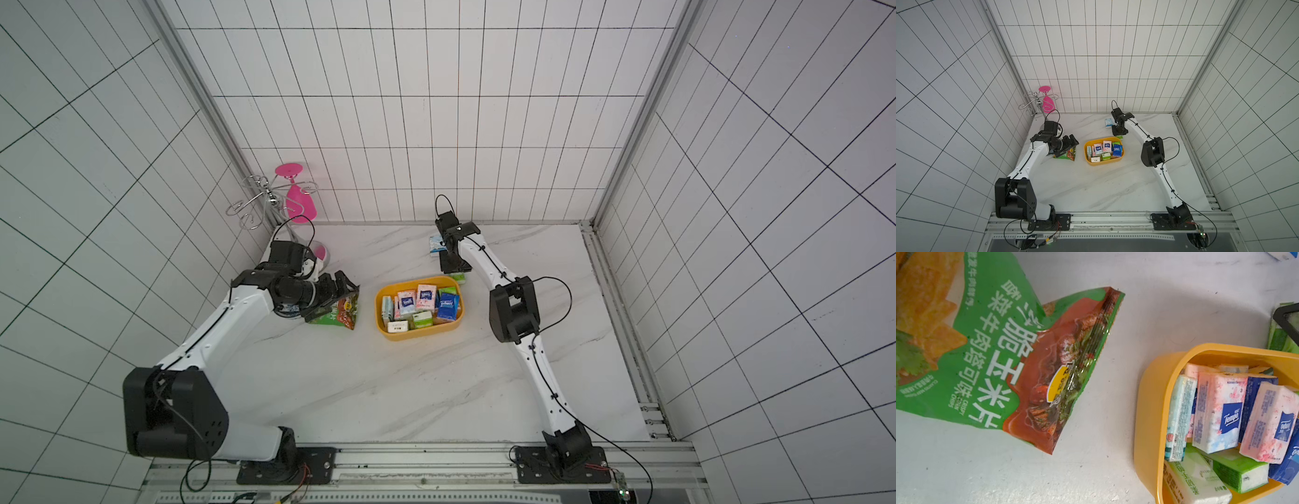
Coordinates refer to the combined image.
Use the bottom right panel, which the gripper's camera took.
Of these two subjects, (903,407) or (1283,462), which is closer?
(903,407)

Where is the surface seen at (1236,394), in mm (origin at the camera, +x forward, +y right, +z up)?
(217, 139, -15)

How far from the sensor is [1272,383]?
0.24 metres

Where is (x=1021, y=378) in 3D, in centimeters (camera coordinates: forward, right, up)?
(15.0, -4.3, -0.1)

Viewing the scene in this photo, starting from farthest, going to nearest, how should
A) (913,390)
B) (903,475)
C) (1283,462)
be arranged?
(1283,462)
(903,475)
(913,390)

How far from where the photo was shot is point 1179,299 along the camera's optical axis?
251 mm

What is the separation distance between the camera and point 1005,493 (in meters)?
0.21

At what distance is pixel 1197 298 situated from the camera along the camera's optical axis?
0.856ft

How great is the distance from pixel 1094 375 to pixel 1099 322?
2.50 inches

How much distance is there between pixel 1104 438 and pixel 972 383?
12.9 cm

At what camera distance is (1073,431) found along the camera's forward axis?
8.84 inches

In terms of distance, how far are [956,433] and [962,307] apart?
0.313 ft

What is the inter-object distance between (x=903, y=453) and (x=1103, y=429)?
147mm

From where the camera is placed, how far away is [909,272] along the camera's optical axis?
0.479 feet

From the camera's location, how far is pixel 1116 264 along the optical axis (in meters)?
0.22

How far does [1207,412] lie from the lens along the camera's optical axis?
0.22 m

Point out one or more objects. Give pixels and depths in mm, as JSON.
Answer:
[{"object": "pink packets", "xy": [1220, 412], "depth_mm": 213}, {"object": "dark blue packet", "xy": [1296, 453], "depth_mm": 238}, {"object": "snack bag", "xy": [961, 324], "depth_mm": 139}]

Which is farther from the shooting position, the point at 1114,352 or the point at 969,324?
the point at 1114,352
